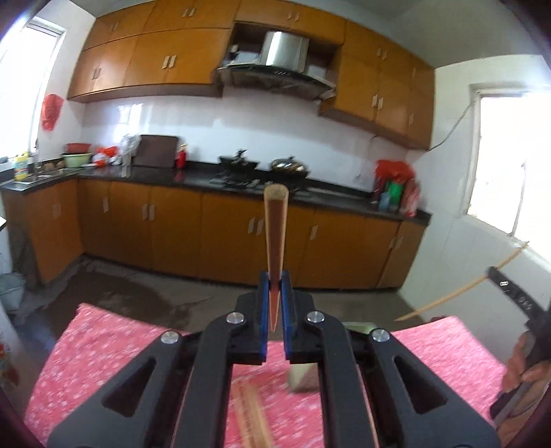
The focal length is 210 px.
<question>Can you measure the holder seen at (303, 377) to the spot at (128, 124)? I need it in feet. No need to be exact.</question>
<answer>About 8 ft.</answer>
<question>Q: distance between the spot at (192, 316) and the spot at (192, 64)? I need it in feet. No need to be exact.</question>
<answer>Just about 6 ft.</answer>
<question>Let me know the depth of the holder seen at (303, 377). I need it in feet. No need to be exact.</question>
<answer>I'd say 1 ft.</answer>
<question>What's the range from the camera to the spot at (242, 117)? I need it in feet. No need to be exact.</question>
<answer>Looks like 6 ft.</answer>
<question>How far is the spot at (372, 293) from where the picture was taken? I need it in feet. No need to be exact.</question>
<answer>6 ft.</answer>
